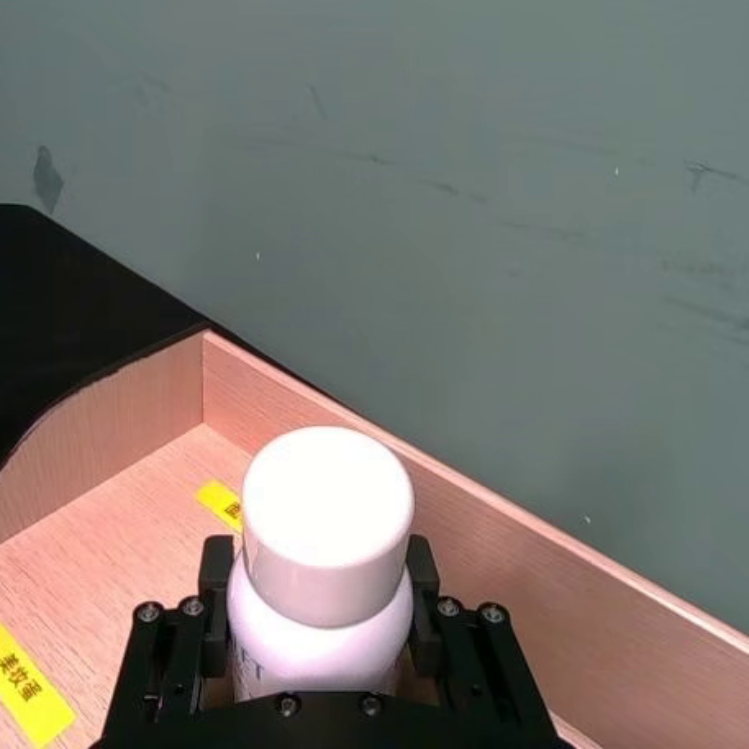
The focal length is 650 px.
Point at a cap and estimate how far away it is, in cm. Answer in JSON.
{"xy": [328, 495], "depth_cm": 12.3}
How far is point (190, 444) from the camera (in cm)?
31.4
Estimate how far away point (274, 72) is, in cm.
42.3
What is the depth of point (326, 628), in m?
0.124
